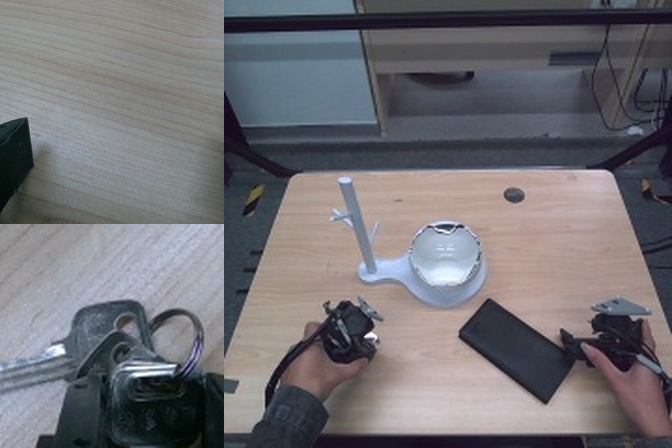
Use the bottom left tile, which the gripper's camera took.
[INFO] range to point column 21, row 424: 4.5 in
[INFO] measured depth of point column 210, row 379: 3.7 in
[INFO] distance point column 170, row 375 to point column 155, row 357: 0.2 in
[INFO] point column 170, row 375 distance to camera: 3.6 in
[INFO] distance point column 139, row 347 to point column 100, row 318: 0.6 in
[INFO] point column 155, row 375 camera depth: 3.6 in
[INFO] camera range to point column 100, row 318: 4.2 in
